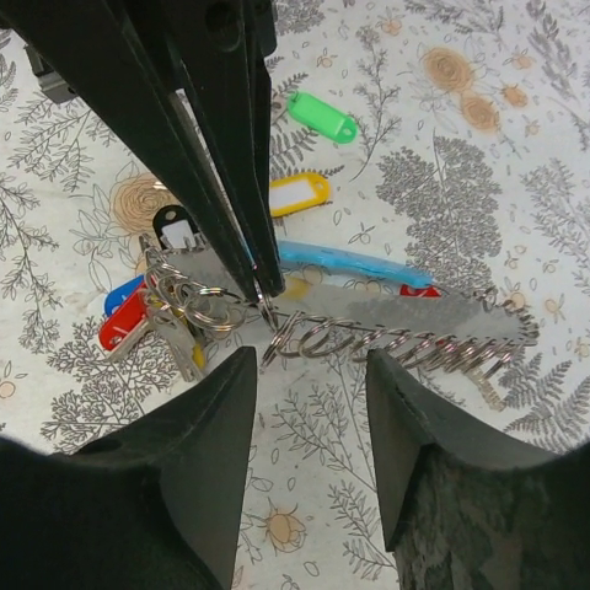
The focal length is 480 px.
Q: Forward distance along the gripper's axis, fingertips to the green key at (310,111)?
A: It's 8.1 in.
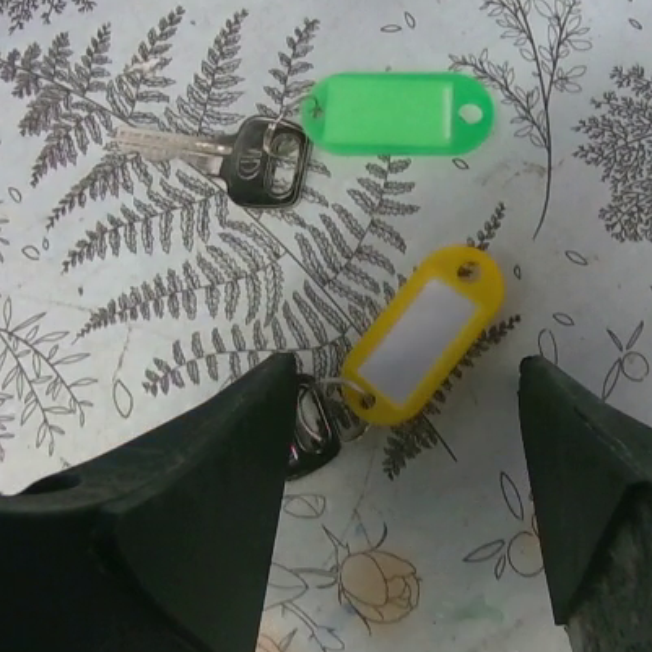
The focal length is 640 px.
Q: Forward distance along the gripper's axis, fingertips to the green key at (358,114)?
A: It's 2.2 in.
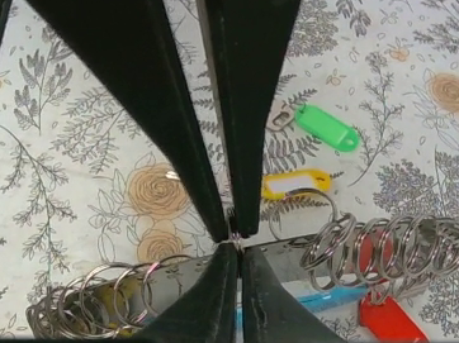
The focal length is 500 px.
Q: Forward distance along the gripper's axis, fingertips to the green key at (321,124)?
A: It's 6.9 in.
